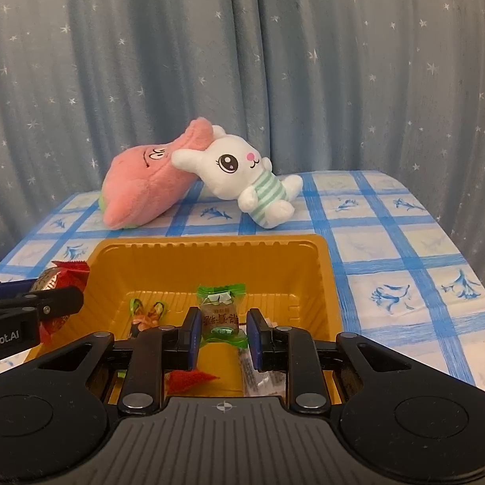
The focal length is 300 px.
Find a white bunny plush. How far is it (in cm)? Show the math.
Pixel: (239, 177)
Edges: (202, 150), (293, 212)
Apparent size = sqrt((293 - 202)^2 + (212 - 150)^2) = 110 px
Real size ≈ 15.6 cm
Distance = focal length * real size / apparent size = 300 * 15.6 / 110 = 42.5 cm
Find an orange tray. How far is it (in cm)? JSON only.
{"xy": [327, 272], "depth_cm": 26.1}
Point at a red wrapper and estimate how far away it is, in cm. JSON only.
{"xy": [190, 378], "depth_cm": 23.6}
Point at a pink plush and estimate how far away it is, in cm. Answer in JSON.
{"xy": [145, 185], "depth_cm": 44.4}
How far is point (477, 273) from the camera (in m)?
0.791
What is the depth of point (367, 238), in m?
0.398
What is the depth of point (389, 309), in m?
0.289
